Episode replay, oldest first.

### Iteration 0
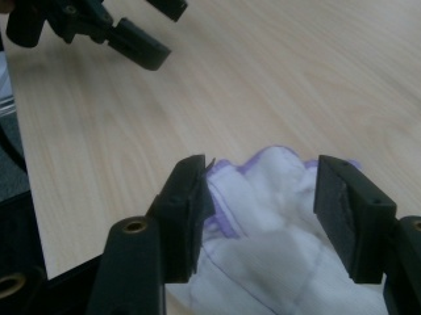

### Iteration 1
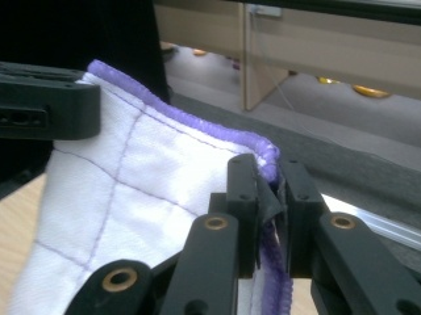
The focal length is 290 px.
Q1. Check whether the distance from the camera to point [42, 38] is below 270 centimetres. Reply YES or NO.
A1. YES

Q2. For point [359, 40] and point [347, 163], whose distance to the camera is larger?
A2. point [347, 163]

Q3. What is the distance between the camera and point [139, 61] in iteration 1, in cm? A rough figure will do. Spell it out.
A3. one hundred thirty-five centimetres

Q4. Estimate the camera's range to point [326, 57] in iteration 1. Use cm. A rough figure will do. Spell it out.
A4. one hundred thirty centimetres

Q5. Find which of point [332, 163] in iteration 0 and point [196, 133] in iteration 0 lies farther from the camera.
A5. point [196, 133] in iteration 0

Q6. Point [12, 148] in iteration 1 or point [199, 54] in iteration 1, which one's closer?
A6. point [12, 148] in iteration 1

